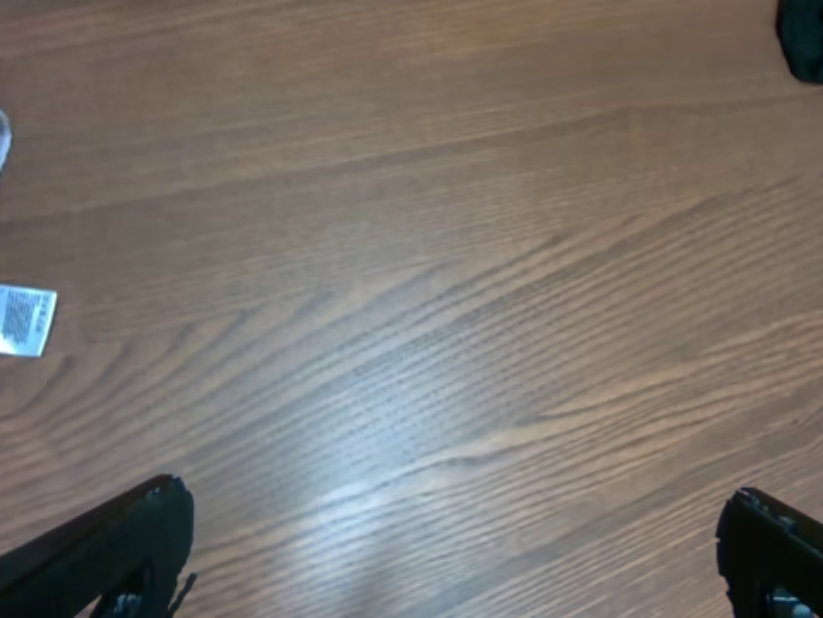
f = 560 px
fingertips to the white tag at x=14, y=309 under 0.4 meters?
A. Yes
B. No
A
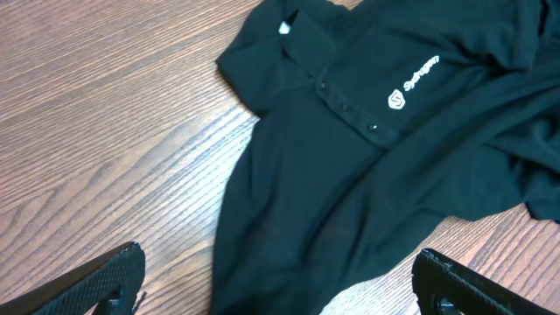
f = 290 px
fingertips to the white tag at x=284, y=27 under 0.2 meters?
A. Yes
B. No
B
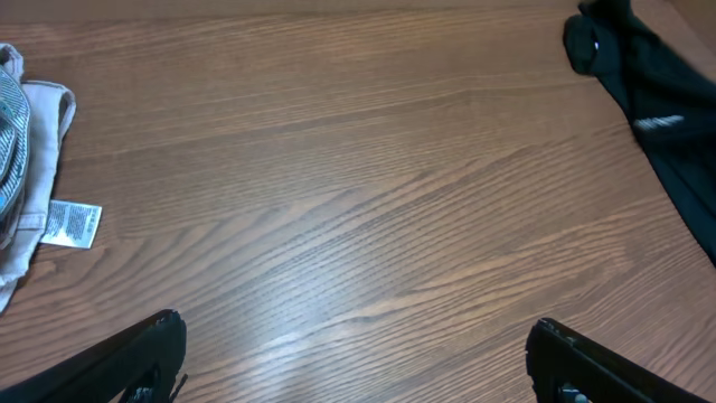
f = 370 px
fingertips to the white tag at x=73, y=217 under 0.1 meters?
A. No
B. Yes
A
